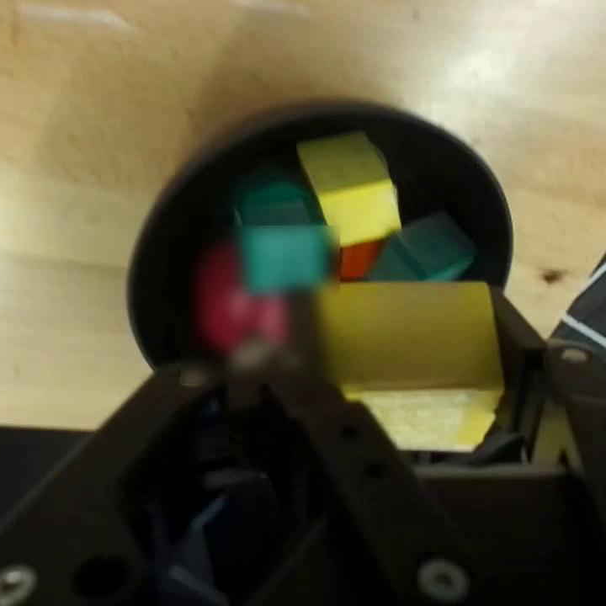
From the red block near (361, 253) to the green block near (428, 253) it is 3.3 cm.
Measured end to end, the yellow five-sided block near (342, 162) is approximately 5.0 cm.
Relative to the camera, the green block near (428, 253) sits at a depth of 28.8 cm.
